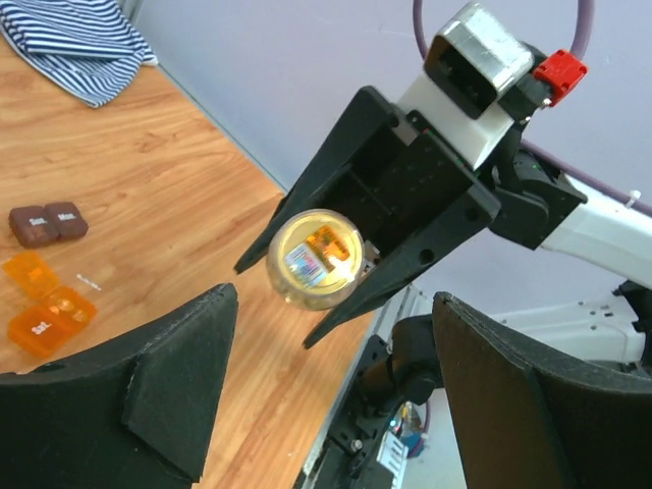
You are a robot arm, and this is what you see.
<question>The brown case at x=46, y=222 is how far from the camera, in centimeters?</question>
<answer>Somewhere near 38.2 cm.</answer>
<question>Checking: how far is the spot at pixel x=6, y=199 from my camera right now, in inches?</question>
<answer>15.5 in, roughly.</answer>
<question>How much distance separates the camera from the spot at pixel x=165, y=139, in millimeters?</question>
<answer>600 mm.</answer>
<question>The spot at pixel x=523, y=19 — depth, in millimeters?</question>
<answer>555 mm.</answer>
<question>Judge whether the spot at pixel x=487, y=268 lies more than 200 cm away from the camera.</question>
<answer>Nope</answer>
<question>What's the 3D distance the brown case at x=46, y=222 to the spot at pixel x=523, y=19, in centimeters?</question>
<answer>The distance is about 64.7 cm.</answer>
